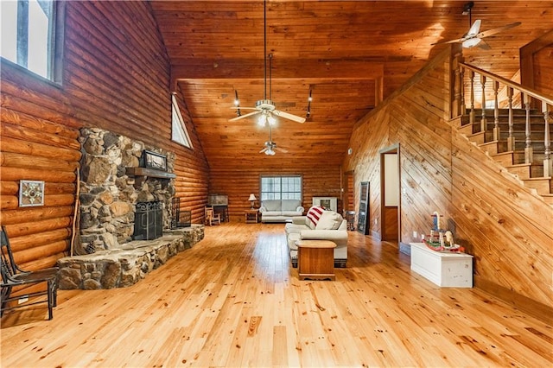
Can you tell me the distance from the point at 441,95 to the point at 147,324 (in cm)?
495

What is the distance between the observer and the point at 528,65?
5309 mm

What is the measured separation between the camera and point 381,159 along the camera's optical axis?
6391mm

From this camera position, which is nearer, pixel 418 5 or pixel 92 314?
pixel 92 314

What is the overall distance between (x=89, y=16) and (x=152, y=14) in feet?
7.60

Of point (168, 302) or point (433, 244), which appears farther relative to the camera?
point (433, 244)

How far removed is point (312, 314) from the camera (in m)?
2.63

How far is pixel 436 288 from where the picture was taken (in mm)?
3299

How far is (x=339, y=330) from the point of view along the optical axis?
7.61ft

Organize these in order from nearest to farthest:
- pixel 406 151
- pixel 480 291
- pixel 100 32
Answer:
1. pixel 480 291
2. pixel 100 32
3. pixel 406 151

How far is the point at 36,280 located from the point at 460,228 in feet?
16.4

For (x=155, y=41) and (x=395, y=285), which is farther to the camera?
(x=155, y=41)

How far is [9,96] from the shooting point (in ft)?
8.76

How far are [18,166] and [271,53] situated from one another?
5.63 m

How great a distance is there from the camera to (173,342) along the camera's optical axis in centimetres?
214

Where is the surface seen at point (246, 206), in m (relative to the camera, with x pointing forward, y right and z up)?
(11.02, -1.26, -0.97)

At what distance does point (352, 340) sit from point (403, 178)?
13.0 feet

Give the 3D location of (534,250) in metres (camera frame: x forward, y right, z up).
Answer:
(2.67, 2.64, -0.69)

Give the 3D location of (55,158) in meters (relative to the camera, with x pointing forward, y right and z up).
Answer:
(3.24, -2.74, 0.32)

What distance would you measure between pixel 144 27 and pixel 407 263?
6859mm

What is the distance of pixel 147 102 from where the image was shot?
5586mm

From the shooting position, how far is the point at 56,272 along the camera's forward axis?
2695 mm

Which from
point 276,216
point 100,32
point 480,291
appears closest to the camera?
point 480,291
